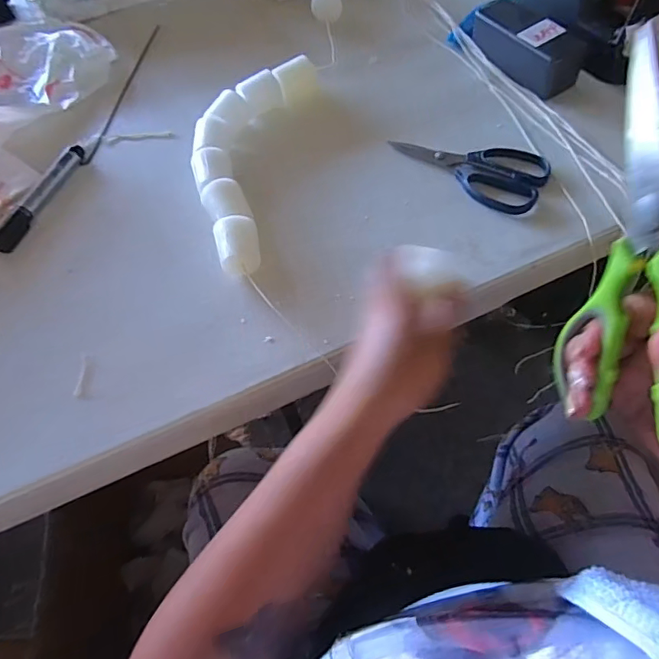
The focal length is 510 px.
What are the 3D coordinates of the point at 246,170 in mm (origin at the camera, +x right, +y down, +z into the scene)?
(-80, -164, 527)

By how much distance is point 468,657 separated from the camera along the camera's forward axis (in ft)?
0.80

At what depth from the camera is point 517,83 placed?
22.33 inches

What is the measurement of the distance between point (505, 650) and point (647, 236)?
22.0 centimetres

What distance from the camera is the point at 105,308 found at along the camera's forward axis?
467 mm

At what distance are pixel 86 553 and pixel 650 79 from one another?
0.95 m

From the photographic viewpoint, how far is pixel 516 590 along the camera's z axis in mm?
305

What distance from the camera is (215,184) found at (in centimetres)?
48.4

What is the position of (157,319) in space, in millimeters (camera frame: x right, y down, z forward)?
(-146, -10, 458)

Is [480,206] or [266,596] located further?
[480,206]

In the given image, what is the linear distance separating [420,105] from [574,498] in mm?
467

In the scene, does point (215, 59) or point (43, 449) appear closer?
point (43, 449)

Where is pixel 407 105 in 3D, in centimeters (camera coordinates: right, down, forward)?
(9.6, -26.4, 58.6)

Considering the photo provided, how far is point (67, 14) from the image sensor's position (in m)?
0.71

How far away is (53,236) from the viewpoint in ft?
1.74

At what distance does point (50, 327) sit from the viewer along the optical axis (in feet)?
1.51

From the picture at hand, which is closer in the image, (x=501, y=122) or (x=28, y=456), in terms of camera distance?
(x=28, y=456)

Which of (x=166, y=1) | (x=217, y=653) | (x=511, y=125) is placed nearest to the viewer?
(x=217, y=653)

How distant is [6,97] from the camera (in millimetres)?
586

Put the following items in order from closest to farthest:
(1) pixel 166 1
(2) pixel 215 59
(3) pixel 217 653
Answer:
(3) pixel 217 653 → (2) pixel 215 59 → (1) pixel 166 1

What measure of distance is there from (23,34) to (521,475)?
0.83m

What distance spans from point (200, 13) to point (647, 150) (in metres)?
0.67

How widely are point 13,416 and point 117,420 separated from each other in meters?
0.08
